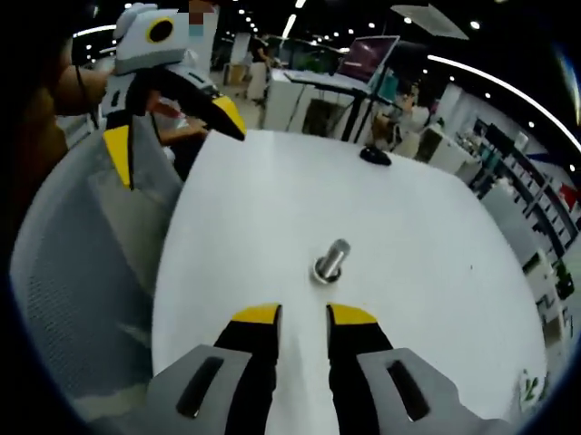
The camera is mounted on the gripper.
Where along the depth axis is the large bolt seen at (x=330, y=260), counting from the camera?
The large bolt seen at (x=330, y=260) sits about 20 centimeters away.
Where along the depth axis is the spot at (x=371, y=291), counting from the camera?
The spot at (x=371, y=291) sits about 24 centimeters away.
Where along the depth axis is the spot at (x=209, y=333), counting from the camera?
The spot at (x=209, y=333) sits about 16 centimeters away.
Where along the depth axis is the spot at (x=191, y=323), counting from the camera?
The spot at (x=191, y=323) sits about 16 centimeters away.
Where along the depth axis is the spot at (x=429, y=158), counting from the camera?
The spot at (x=429, y=158) sits about 266 centimeters away.
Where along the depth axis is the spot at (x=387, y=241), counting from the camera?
The spot at (x=387, y=241) sits about 31 centimeters away.
